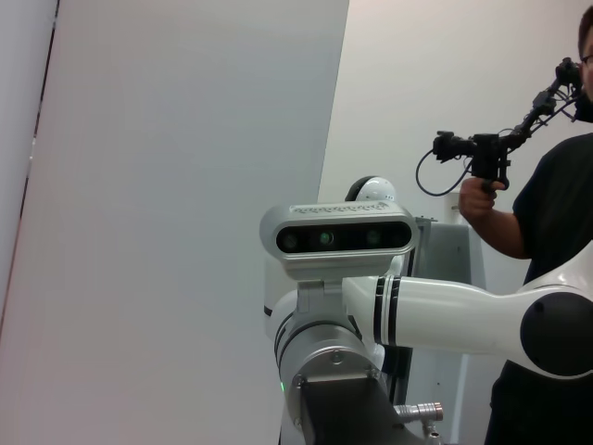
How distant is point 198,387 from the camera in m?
0.79

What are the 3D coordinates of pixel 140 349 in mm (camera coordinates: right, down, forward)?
(-210, 174, 793)

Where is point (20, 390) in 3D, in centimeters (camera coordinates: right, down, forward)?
(-37.4, 23.1, 79.2)

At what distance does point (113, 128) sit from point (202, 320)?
29.5cm

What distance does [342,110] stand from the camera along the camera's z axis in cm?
264.8

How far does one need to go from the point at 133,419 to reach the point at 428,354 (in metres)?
1.39

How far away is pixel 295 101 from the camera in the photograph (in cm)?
78.8

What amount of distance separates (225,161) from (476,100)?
2.12m

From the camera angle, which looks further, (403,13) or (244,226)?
(403,13)

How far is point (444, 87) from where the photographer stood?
8.600ft

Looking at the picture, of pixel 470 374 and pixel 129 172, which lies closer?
pixel 129 172

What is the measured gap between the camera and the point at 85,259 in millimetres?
796

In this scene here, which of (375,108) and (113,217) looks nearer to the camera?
(113,217)

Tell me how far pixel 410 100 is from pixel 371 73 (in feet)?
0.73

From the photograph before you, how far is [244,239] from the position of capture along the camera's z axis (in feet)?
2.60

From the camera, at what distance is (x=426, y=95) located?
2.63m

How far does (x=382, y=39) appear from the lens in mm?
2613

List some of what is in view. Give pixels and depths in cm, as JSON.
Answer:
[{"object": "person", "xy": [547, 233], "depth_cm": 126.0}]
